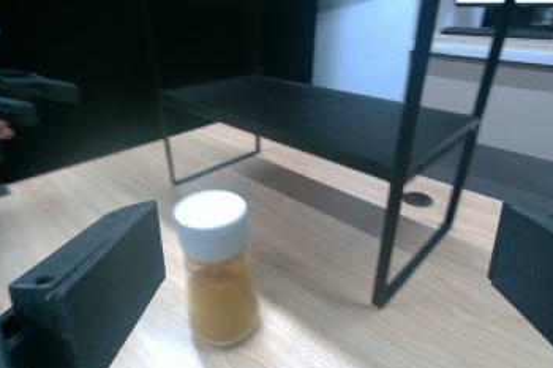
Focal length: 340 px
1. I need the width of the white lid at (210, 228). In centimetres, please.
It's about 5.9 centimetres across.
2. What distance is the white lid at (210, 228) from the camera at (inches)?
The depth is 11.5 inches.
